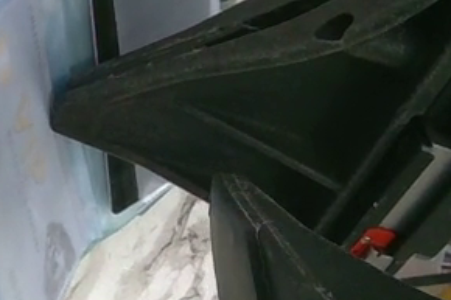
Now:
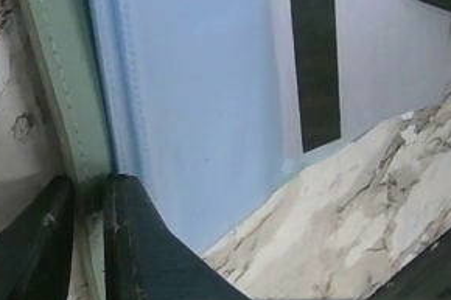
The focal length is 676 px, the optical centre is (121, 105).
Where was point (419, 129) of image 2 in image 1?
hidden
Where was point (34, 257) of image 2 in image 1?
on the gripper
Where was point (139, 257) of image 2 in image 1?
on the gripper
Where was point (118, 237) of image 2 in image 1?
on the gripper
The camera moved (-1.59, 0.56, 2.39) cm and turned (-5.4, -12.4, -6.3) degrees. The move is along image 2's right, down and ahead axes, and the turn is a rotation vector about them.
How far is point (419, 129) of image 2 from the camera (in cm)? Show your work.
Same point in image 1: hidden, so can't triangulate
Estimated depth ~ 25.7 cm
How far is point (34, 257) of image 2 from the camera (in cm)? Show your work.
Same point in image 1: it moves with the camera, so can't triangulate
Estimated depth ~ 9.5 cm
